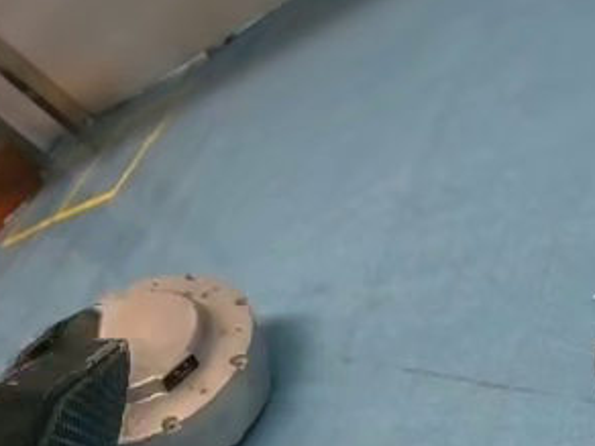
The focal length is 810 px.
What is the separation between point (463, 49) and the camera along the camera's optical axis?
1.346ft

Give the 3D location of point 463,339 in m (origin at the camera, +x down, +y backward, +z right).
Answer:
(0.038, -0.262, 0.054)

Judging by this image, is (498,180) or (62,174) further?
(62,174)

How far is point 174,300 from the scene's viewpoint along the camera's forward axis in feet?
1.06

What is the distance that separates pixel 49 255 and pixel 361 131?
1.355ft

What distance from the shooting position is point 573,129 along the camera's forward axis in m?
0.30

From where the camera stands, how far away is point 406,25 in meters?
0.49

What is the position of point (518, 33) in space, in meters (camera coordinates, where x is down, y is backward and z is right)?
(-0.087, -0.381, 0.102)

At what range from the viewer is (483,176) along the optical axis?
0.32m

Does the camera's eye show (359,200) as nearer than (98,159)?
Yes

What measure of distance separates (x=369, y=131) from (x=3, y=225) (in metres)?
0.71

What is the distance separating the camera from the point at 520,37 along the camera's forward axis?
377mm

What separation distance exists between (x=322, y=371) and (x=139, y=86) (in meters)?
0.70

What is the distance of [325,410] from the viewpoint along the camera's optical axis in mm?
286

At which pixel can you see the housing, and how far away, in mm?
[180,377], 296 mm

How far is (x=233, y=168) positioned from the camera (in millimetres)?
536

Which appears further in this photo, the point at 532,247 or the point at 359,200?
the point at 359,200

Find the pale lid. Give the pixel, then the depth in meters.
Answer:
(147, 330), 0.315 meters

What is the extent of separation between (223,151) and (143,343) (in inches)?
11.13
